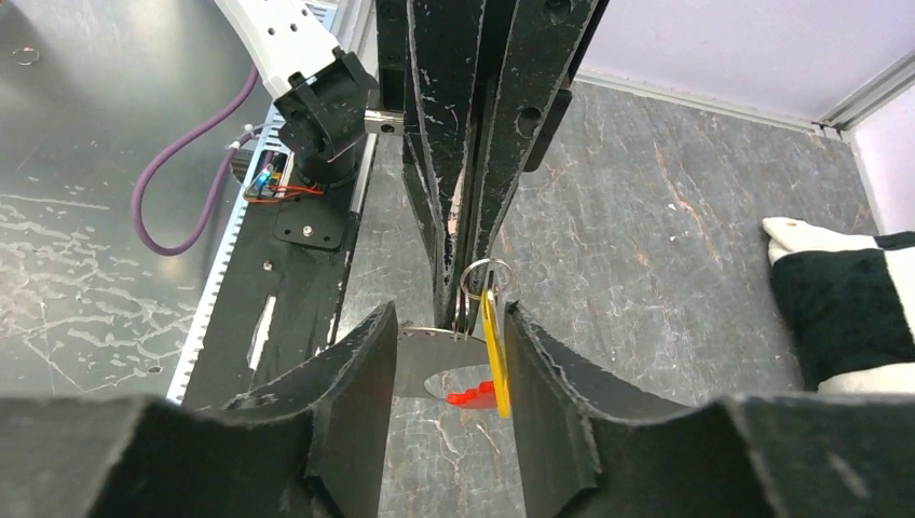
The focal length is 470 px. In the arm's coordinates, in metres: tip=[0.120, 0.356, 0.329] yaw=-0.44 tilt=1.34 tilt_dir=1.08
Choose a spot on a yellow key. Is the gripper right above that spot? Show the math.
Yellow key: at (490, 315)
Spot straight below the gripper: (441, 328)
Gap right in the picture ≈ 0.017 m
Gap up in the picture ≈ 0.005 m
Picture right, in the arm's axes = (cos(yaw), sin(yaw)) = (cos(-0.44), sin(-0.44)) = (0.905, -0.426)
Picture up, in the arm's axes = (-sin(yaw), cos(yaw)) = (0.426, 0.905)
Move = gap right * picture right + gap up * picture up = 0.017 * (0.905, -0.426) + 0.005 * (0.426, 0.905) = (0.018, -0.003) m
Target = tip + move = (0.120, 0.356) + (0.018, -0.003) = (0.138, 0.353) m
Distance to move = sqrt(0.018^2 + (-0.003)^2) = 0.018 m
Lined up (within 0.02 m)? 0.018 < 0.02, so yes
